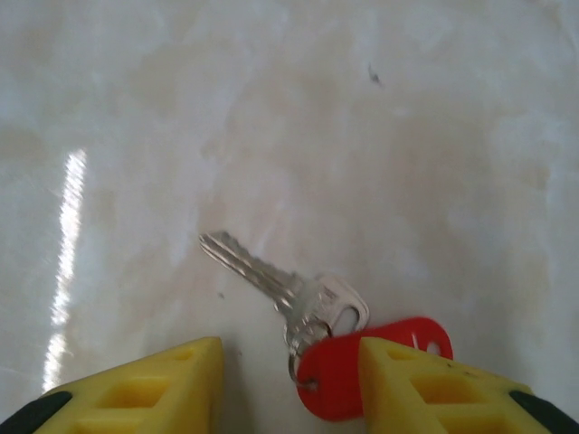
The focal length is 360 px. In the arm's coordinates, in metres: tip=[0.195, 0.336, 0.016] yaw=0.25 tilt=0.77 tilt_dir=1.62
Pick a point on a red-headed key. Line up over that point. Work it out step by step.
Red-headed key: at (328, 363)
Going straight down, the gripper lands at: (288, 353)
Gap right in the picture ≈ 0.011 m
Gap up in the picture ≈ -0.003 m
Picture right, in the arm's axes = (cos(yaw), sin(yaw)) = (cos(0.25), sin(0.25)) = (0.969, 0.247)
Picture up, in the arm's axes = (-sin(yaw), cos(yaw)) = (-0.247, 0.969)
Move = gap right × picture right + gap up × picture up = 0.011 × (0.969, 0.247) + (-0.003) × (-0.247, 0.969) = (0.011, 0.000) m
Target = tip + move = (0.195, 0.336) + (0.011, 0.000) = (0.206, 0.336) m
Distance to move = √(0.011² + 0.000²) = 0.011 m
Already lined up (within 0.02 m)? 0.011 < 0.02, so yes
